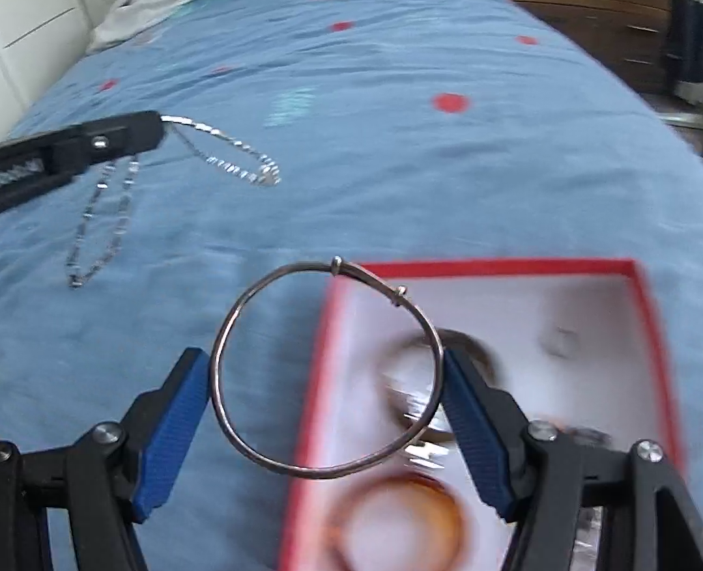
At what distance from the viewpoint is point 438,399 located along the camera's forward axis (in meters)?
0.11

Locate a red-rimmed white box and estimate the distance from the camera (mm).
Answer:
(649, 336), 198 mm

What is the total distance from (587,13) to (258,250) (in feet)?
5.23

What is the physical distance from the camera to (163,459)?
0.249ft

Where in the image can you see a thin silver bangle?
(226,368)

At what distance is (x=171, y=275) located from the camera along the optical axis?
0.31m

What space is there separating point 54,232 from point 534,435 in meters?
0.50

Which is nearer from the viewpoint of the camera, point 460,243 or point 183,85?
point 460,243

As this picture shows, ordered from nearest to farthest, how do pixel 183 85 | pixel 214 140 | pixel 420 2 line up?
pixel 214 140 < pixel 183 85 < pixel 420 2

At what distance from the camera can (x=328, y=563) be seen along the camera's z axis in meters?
0.17

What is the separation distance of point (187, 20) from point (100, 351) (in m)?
1.09

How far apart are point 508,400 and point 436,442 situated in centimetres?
13.7

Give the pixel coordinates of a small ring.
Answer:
(561, 342)

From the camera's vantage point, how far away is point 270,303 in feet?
0.90

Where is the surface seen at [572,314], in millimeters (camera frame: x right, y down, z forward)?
(148, 23, 239)

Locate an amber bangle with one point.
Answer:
(451, 508)

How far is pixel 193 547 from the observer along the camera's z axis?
7.24 inches

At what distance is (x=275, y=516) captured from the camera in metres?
0.19

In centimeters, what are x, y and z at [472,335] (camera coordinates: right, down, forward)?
(7.7, 3.3, 24.6)

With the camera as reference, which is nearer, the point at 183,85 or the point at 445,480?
the point at 445,480

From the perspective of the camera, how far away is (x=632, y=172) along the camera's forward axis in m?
0.30

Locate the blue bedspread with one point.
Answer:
(395, 173)
